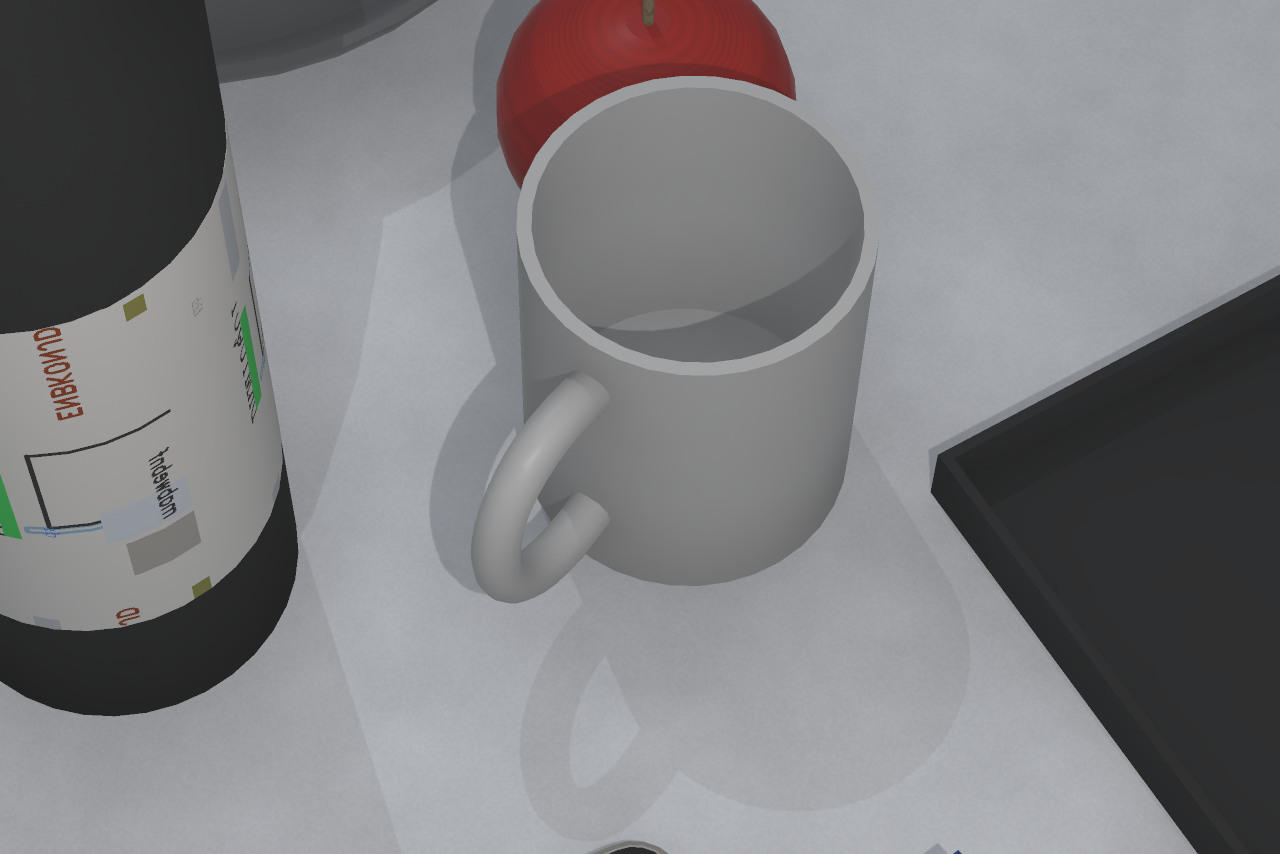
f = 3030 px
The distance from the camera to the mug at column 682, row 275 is 676 mm.
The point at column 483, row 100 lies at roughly 722 mm from the camera.
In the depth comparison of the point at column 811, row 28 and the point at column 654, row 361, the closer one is the point at column 654, row 361.
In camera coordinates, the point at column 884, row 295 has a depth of 695 mm.
